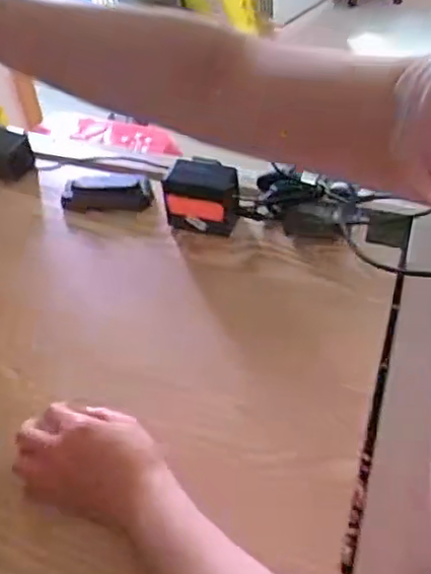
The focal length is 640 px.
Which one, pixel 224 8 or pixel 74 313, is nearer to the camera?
pixel 74 313

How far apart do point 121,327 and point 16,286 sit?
0.419 feet

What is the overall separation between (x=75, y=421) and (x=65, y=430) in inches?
0.44

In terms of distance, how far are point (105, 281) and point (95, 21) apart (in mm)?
339

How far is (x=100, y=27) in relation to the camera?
16.78 inches

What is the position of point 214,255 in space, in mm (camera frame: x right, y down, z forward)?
(-1, -36, 718)

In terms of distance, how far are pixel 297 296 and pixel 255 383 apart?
120 mm

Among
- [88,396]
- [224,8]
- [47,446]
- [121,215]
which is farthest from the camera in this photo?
[224,8]

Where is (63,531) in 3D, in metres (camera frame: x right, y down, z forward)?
(-0.117, 0.189, 0.510)

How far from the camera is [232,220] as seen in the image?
2.370 feet

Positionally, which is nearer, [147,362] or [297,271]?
[147,362]

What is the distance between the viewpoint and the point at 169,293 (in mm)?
694

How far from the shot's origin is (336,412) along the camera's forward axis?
57.1cm

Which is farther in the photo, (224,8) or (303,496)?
(224,8)

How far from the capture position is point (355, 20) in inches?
86.04

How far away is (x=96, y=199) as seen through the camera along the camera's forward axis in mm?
767

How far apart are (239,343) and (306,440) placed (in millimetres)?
131

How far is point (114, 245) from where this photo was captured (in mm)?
740

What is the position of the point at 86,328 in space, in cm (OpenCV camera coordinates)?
(-13.1, 4.2, 66.1)

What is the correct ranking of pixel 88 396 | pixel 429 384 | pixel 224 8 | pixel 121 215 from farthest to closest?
1. pixel 224 8
2. pixel 121 215
3. pixel 429 384
4. pixel 88 396

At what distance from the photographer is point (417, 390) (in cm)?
67.9

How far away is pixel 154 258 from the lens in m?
0.73

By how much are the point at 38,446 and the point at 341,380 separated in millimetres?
271
